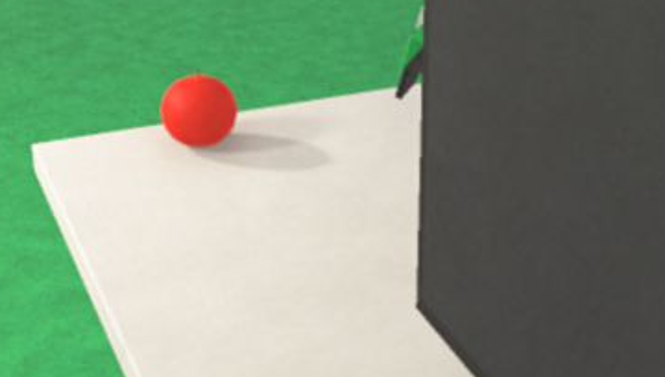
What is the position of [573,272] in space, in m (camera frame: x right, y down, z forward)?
(0.106, 0.037, 0.552)

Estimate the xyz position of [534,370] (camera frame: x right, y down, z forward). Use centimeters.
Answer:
(9.7, 8.7, 60.4)

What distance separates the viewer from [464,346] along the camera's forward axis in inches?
26.71

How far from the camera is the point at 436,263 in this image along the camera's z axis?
0.69m

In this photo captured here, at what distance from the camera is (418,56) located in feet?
2.85

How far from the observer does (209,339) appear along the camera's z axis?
0.90 m

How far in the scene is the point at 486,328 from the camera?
0.65m

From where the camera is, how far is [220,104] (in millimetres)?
1162

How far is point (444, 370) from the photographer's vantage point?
863 mm

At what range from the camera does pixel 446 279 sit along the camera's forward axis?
687 millimetres

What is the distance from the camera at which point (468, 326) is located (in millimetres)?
669
